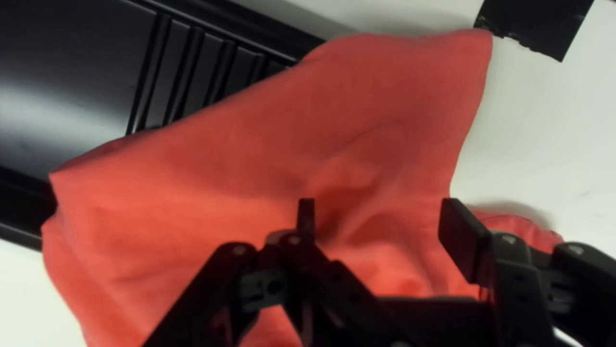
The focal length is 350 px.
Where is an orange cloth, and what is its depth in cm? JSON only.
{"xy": [340, 134], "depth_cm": 15.8}
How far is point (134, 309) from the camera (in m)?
0.161
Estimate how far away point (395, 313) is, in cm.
8.6
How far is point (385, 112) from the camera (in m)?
0.160
